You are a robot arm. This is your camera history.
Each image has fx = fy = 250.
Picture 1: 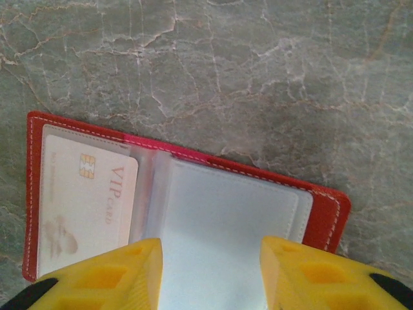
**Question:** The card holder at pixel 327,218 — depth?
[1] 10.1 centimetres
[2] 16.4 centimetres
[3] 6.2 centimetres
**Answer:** [1]

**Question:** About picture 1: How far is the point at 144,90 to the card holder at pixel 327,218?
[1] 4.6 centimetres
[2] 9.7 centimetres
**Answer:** [2]

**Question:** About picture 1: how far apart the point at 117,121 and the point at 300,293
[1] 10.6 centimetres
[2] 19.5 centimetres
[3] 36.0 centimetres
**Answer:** [1]

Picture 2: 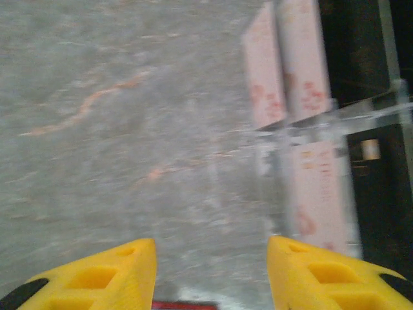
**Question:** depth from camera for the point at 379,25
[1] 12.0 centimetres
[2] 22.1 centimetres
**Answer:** [1]

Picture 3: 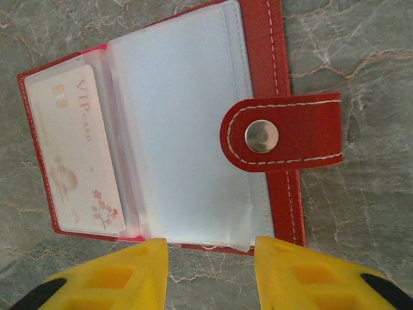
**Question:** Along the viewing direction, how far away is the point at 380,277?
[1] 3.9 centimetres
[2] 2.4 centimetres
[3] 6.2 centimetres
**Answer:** [3]

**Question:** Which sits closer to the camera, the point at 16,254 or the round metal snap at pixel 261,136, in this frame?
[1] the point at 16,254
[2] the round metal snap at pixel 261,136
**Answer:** [2]

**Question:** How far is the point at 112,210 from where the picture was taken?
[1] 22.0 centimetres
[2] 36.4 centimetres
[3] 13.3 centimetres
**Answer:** [3]

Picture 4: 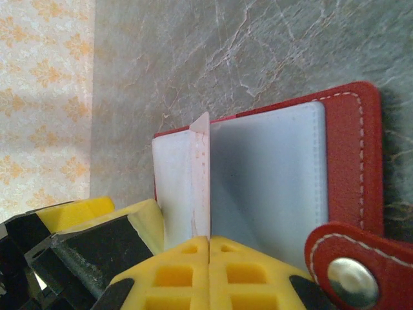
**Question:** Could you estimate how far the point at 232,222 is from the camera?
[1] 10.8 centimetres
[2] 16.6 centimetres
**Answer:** [1]

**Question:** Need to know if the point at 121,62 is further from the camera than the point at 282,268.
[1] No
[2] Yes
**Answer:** [2]

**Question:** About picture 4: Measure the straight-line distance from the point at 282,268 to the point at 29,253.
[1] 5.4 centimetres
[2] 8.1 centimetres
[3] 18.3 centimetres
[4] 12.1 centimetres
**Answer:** [4]

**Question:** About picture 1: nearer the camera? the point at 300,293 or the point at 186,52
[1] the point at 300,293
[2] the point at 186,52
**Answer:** [1]

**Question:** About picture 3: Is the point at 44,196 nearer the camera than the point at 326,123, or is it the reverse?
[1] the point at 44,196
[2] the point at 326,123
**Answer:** [2]

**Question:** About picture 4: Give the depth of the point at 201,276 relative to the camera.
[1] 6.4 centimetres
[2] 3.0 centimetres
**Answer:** [1]

